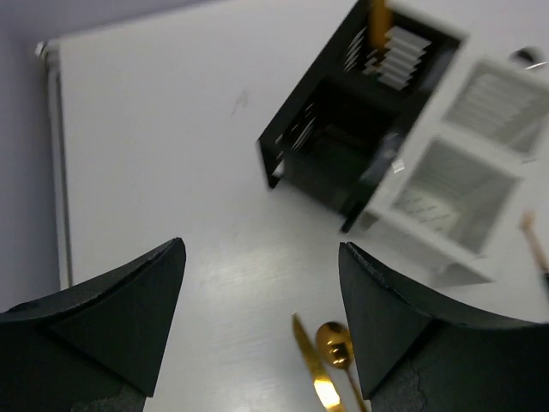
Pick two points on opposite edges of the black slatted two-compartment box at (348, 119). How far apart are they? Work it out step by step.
Real size ≈ 19.7 cm
Opposite edges: (300, 189), (420, 18)
Size in pixels = √((420 - 300)² + (189 - 18)²) = 209 px
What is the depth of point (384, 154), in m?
0.276
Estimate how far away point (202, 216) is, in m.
0.410
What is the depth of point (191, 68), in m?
0.465
